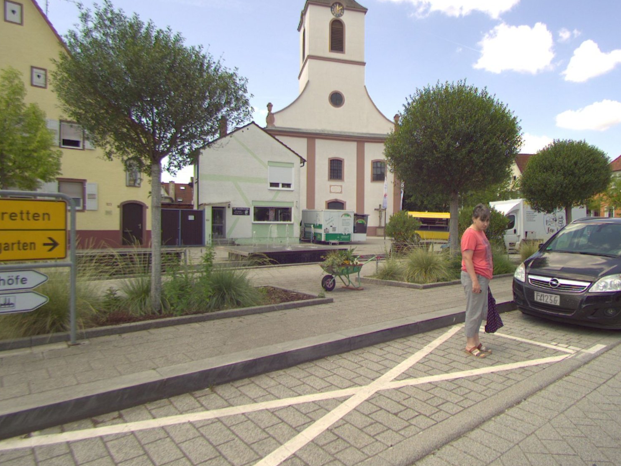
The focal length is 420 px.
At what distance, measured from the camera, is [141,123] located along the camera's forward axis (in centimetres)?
633

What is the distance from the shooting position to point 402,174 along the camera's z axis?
1034 centimetres

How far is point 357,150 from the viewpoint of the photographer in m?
48.2

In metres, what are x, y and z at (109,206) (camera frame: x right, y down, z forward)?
(-10.67, -1.38, 22.94)

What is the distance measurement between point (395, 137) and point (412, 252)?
2844 millimetres

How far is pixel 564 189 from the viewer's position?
532 inches

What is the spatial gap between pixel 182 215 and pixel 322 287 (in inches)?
747

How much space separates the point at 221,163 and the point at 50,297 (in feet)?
80.1

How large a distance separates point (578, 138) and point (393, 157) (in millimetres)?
8192

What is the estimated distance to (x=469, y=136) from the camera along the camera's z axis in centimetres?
935

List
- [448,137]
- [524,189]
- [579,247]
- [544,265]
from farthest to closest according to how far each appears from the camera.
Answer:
[524,189] → [448,137] → [579,247] → [544,265]

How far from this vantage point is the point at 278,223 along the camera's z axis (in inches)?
1167

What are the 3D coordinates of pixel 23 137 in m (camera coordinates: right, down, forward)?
(-9.42, -3.04, 14.32)

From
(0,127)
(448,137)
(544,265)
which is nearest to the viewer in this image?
(544,265)

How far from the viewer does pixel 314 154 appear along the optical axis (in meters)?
47.2

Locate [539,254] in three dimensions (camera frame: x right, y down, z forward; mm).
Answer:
(3605, 332, 6307)

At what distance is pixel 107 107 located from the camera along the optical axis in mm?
5638

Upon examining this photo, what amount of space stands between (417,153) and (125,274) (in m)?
6.48

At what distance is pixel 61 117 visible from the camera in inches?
230

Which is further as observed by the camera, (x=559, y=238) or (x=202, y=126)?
(x=559, y=238)

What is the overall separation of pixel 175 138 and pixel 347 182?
42004 mm

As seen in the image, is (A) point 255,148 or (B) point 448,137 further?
(A) point 255,148

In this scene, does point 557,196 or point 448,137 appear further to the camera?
point 557,196
